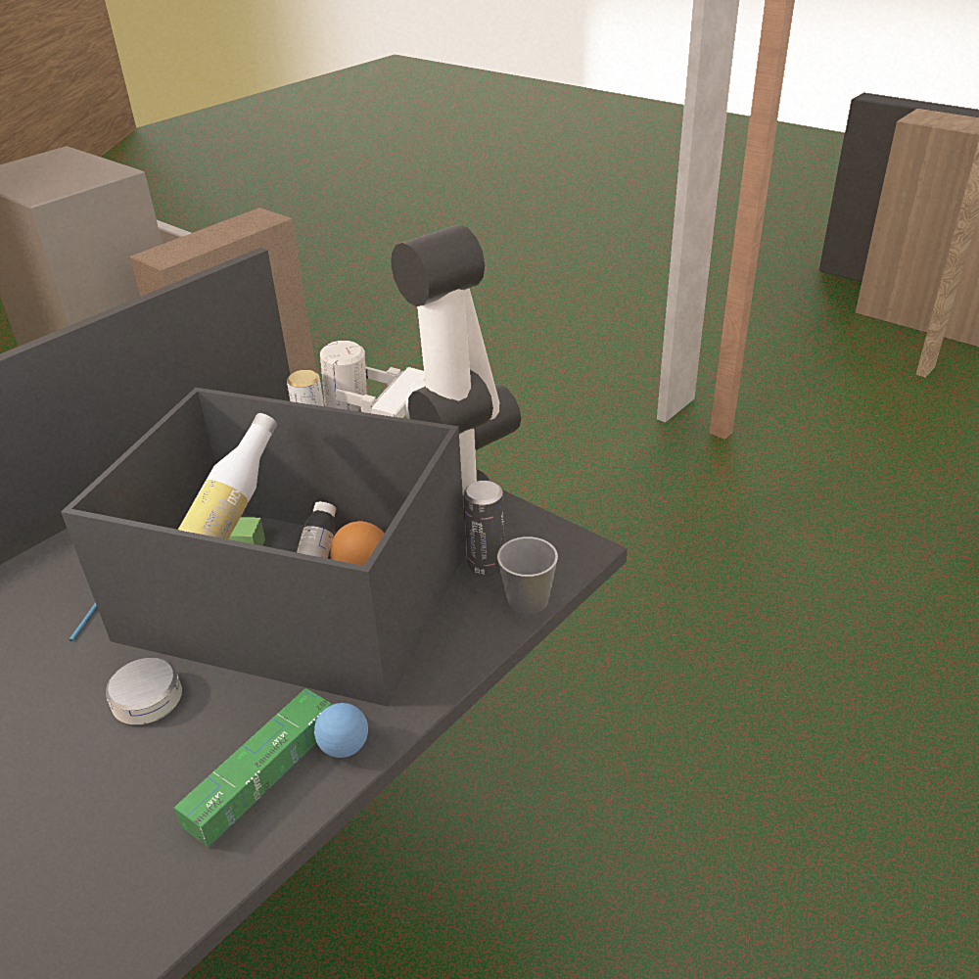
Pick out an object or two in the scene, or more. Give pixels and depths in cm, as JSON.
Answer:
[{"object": "bottle", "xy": [318, 531], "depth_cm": 130.7}, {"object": "jar", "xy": [343, 372], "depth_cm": 157.0}]

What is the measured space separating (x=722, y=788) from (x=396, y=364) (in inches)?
73.22

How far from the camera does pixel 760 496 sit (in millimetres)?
2566

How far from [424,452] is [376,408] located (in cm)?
27.5

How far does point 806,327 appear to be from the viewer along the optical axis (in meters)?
3.329

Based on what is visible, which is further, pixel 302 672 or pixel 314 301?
pixel 314 301

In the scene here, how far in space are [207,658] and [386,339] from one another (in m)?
2.260

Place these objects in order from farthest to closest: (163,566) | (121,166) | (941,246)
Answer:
1. (941,246)
2. (121,166)
3. (163,566)

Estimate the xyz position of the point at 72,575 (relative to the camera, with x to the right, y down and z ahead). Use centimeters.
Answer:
(-60.4, 12.4, 138.2)

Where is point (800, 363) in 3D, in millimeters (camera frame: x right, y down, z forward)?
(1021, -413, 3129)

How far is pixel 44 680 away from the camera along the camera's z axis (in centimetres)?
121.9

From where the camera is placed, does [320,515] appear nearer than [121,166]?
Yes

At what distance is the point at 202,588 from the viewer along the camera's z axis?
1.143m

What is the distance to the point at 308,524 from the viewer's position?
1.314 m

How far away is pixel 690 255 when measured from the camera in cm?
259.1

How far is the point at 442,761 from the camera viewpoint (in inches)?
75.11

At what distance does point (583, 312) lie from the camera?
3474 millimetres

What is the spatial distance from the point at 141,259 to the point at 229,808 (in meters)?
1.798
